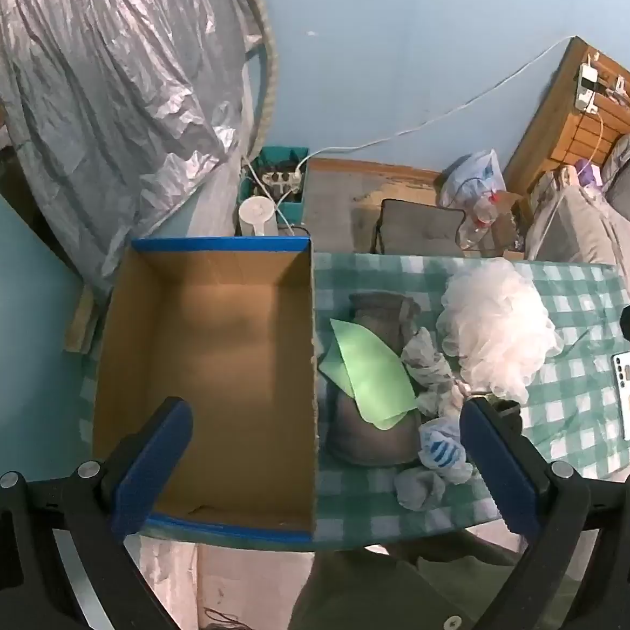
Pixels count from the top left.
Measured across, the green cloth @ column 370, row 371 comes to 7 centimetres.
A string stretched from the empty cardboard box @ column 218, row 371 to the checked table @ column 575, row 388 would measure 53 centimetres.
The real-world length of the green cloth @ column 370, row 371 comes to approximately 12 centimetres.
